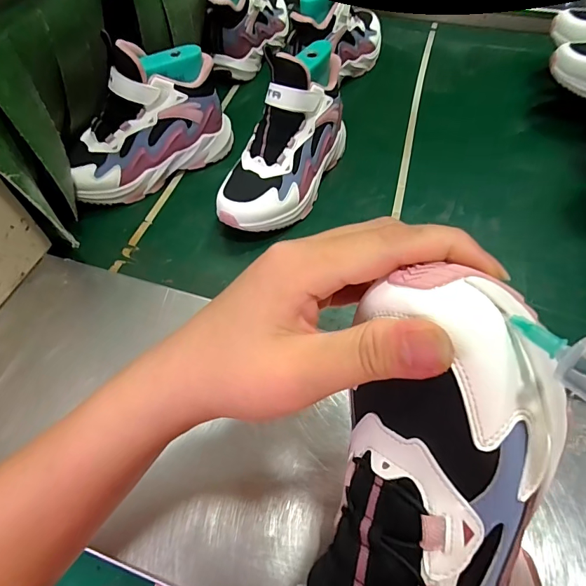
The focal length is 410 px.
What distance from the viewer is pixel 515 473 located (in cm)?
14.9

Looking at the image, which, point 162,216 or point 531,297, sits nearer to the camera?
point 531,297

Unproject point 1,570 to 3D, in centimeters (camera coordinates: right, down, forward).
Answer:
(-13.6, 12.9, 19.2)

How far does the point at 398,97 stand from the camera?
696mm

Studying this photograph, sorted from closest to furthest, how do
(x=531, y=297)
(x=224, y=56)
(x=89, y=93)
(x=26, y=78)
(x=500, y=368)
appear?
(x=500, y=368), (x=26, y=78), (x=531, y=297), (x=89, y=93), (x=224, y=56)

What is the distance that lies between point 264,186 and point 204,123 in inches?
5.84

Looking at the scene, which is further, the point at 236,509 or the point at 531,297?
the point at 531,297

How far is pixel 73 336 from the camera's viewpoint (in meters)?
0.45

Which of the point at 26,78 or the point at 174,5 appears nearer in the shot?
the point at 26,78

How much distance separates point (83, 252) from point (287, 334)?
43.6cm

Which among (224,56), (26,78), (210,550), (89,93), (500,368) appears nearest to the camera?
(500,368)

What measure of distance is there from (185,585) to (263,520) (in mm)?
69

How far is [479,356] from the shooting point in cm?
14.0

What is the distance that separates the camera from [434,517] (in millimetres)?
152

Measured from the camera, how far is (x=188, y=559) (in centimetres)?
30.5

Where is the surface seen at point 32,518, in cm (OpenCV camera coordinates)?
(-11.9, 10.3, 18.7)

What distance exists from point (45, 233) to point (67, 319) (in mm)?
112

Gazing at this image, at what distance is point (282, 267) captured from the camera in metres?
0.16

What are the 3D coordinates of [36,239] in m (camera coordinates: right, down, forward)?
(-0.289, -0.060, 0.463)

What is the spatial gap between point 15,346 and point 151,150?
288 millimetres

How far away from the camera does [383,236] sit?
15.6 centimetres

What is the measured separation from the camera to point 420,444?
0.16 metres

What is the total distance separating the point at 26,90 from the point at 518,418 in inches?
19.36
